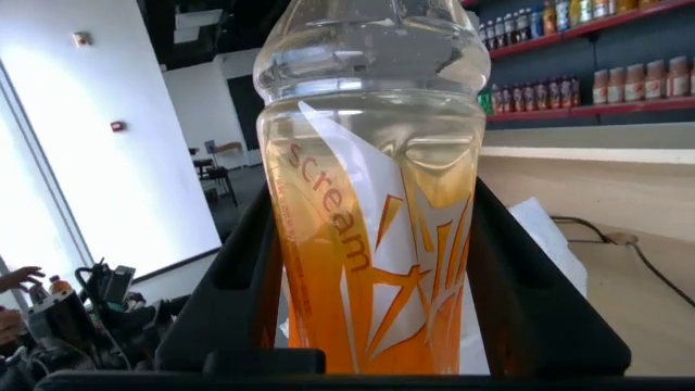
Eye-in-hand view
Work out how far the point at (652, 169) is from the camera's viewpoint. 49.8 centimeters.
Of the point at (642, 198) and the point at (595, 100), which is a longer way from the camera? The point at (595, 100).
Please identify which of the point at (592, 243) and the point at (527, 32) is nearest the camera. The point at (592, 243).
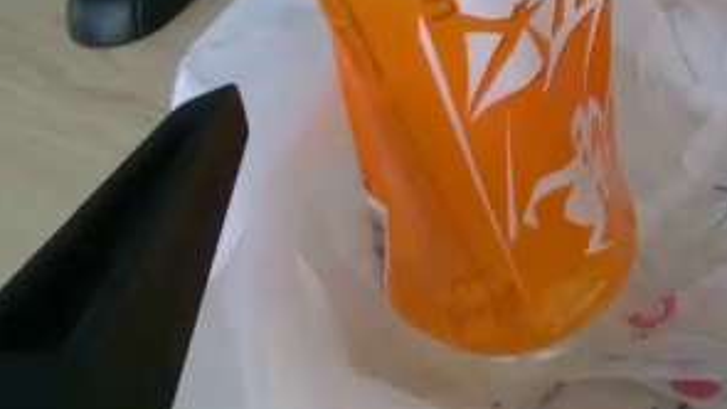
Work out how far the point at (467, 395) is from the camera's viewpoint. 19.0 centimeters.
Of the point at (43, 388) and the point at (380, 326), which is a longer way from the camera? The point at (380, 326).
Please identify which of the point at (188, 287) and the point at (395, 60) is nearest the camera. The point at (188, 287).
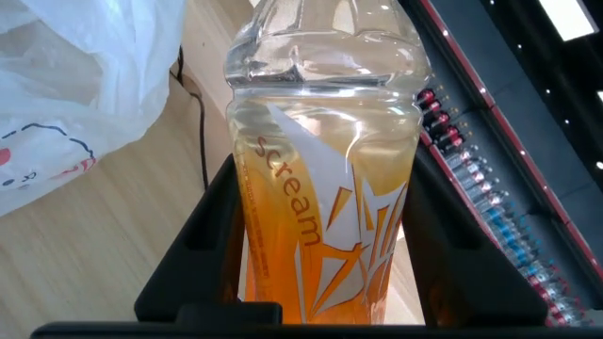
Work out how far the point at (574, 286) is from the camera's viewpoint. 193.0 centimeters.
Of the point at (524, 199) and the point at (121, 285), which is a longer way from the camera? The point at (524, 199).
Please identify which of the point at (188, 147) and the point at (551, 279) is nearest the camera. The point at (188, 147).
